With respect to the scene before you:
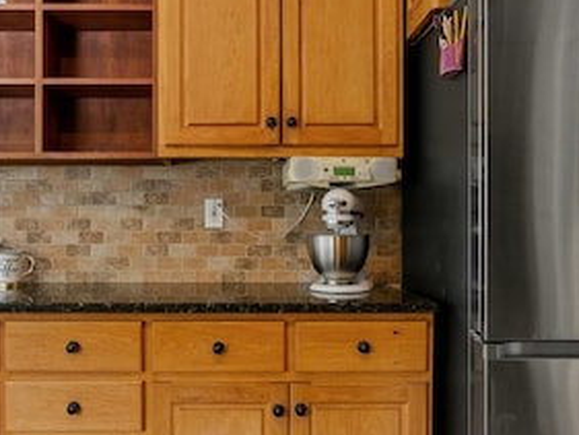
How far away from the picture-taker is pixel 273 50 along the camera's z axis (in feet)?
8.68

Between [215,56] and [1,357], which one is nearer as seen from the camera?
[1,357]

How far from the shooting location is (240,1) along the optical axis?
8.68 ft

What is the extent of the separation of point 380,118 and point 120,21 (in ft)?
3.35

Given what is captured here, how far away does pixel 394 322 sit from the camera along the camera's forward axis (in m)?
2.29

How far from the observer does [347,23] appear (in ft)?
8.78

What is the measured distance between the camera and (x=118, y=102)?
2.93 metres

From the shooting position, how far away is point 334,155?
2666 millimetres

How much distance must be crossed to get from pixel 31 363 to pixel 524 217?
4.69 feet

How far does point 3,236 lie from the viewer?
9.49ft

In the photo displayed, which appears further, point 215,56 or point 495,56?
point 215,56

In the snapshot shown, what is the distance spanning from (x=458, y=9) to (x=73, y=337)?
1435 millimetres

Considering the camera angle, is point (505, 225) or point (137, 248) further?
point (137, 248)

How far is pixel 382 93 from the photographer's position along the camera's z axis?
105 inches

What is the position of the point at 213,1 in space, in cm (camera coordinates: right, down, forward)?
(-26, -72, 264)

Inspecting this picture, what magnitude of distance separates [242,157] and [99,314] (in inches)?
30.7

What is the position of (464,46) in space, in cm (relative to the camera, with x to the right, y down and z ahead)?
(46, -45, 215)

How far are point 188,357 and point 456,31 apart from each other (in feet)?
3.88

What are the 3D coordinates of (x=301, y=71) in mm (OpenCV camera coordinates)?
(37, -489, 2654)

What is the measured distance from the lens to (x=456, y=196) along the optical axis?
224 cm

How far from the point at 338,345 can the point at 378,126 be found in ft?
2.63
